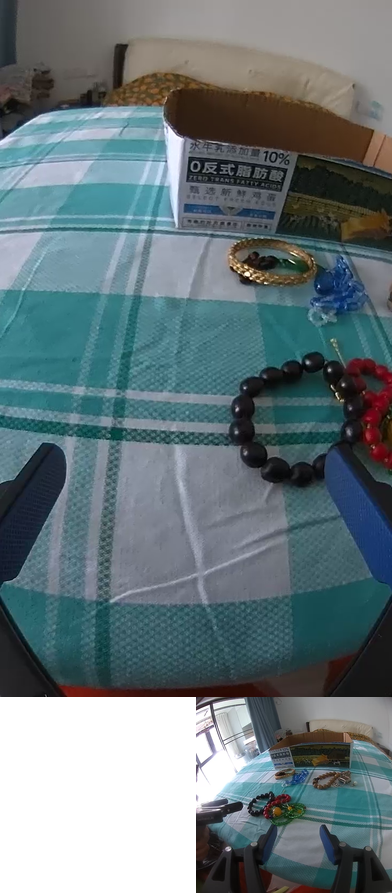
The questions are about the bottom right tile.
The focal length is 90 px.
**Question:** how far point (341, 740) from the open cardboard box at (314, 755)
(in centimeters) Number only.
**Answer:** 21.6

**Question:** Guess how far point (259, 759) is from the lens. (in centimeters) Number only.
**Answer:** 52.9

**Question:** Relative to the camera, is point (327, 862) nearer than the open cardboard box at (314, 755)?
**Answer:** Yes

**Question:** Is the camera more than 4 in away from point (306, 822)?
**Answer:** Yes

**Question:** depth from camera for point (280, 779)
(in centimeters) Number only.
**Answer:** 27.6

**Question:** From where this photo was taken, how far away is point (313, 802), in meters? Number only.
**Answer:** 0.183

